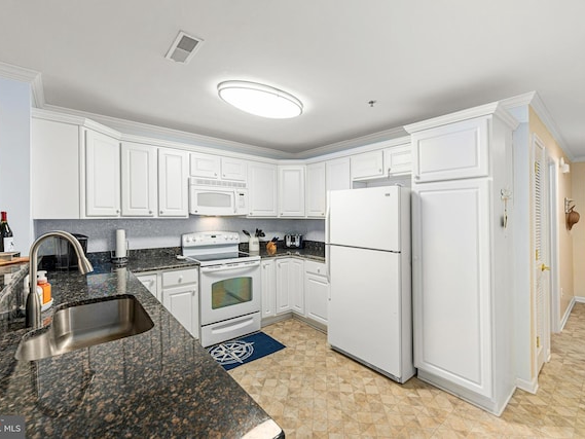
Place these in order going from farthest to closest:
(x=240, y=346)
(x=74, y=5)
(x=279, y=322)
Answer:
(x=279, y=322) → (x=240, y=346) → (x=74, y=5)

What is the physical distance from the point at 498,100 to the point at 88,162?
357cm

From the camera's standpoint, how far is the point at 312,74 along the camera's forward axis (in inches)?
80.0

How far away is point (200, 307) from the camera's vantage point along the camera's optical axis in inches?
114

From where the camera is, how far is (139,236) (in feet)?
10.3

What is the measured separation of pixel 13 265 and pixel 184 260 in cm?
170

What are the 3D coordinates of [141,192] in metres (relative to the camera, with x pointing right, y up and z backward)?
(-1.56, 0.27, -2.86)

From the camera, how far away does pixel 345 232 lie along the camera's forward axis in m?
2.76

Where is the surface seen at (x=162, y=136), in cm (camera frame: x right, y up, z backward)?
(-152, 97, -326)

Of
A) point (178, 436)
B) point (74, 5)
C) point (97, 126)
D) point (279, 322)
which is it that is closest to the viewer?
point (178, 436)

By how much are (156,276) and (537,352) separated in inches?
135

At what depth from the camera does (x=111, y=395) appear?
69 cm

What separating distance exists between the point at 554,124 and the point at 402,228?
2269 millimetres

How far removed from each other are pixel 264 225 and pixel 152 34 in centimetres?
294

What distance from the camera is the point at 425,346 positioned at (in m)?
2.39

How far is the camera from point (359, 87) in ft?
7.39

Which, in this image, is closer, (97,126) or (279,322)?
(97,126)

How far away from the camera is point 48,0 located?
1316 mm

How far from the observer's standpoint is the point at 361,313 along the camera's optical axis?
264 centimetres

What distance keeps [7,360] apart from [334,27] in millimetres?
1959

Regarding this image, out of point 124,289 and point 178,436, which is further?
point 124,289

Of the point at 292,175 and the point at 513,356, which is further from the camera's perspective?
the point at 292,175

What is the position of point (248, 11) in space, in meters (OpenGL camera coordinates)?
(-0.23, 1.04, -1.42)
